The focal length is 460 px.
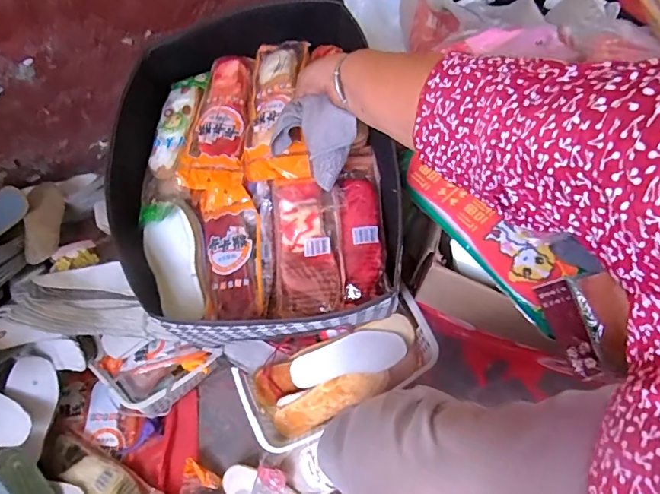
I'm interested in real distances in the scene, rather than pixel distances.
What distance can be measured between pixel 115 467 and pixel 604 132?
2.473 feet

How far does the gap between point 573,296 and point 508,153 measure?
273 millimetres

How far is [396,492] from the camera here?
29.2 cm

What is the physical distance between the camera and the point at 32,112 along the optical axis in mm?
800

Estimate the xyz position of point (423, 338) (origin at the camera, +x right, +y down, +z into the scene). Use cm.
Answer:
(14.2, 14.0, 70.7)

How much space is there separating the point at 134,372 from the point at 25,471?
201 mm

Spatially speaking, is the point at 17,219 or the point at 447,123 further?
the point at 17,219

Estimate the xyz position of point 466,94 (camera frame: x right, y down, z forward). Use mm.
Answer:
(106, -119, 363)

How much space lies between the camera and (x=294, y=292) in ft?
1.811

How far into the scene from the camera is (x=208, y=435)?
0.735 m

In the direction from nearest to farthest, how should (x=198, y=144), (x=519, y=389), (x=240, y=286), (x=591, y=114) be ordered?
(x=591, y=114)
(x=240, y=286)
(x=198, y=144)
(x=519, y=389)

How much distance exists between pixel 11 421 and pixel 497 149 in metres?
0.708

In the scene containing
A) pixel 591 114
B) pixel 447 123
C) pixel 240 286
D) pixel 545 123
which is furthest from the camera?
pixel 240 286

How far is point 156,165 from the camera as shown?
629 millimetres

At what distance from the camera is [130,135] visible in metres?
0.635

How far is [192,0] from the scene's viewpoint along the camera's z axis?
78.4cm

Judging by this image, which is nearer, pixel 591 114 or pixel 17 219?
pixel 591 114

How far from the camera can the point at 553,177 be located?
281 millimetres

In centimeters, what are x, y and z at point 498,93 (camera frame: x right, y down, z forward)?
(11.7, -10.8, 32.7)

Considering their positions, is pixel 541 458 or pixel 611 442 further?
pixel 541 458

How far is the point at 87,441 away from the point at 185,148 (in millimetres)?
491

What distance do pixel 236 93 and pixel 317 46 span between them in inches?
5.77

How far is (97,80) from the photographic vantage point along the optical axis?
32.34 inches
